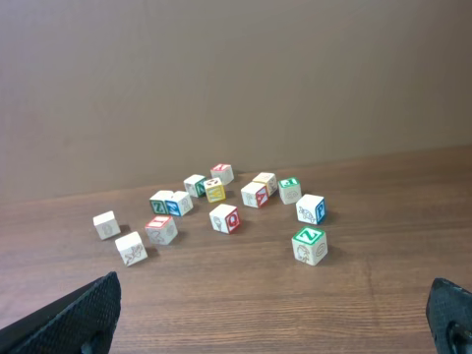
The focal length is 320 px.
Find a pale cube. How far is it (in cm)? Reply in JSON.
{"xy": [132, 250], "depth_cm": 42.5}
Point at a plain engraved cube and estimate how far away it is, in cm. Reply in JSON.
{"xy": [309, 239], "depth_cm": 37.2}
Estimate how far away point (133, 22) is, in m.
0.537
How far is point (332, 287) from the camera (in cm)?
34.0
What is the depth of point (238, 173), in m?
0.654
